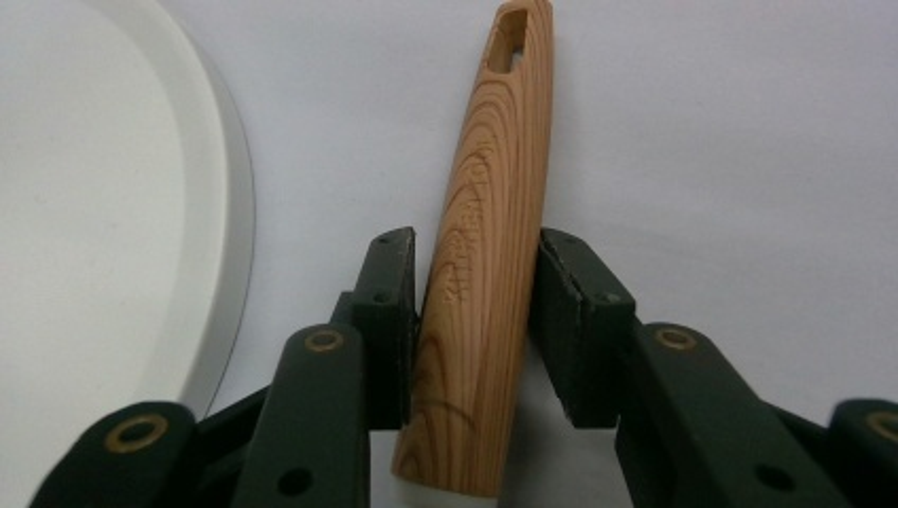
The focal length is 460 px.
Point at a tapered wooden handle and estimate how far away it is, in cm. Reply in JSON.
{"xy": [488, 255], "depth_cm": 8.5}
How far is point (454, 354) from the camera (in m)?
0.080
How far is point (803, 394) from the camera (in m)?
0.102
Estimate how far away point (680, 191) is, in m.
0.116
